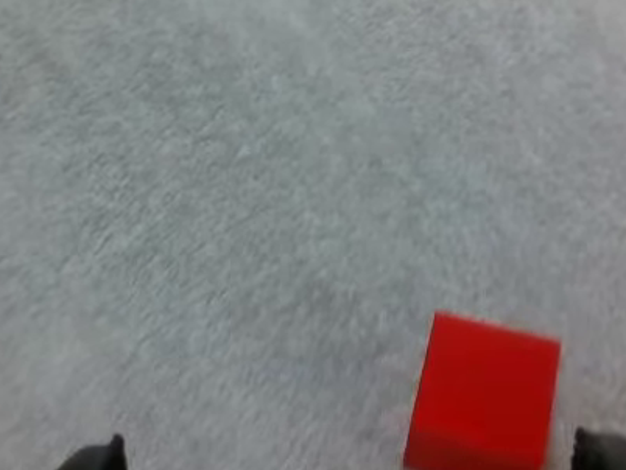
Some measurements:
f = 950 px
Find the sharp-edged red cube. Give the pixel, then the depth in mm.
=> x=483, y=402, 281 mm
